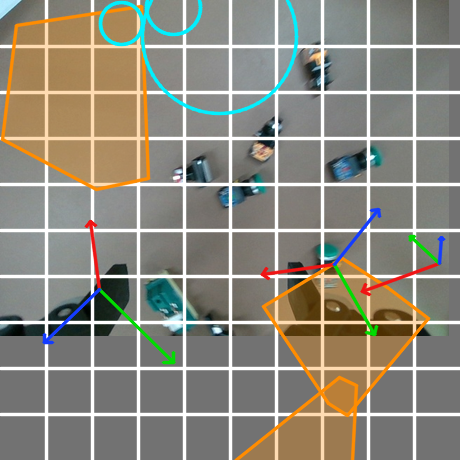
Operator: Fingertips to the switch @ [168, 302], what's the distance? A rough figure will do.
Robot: 39 cm
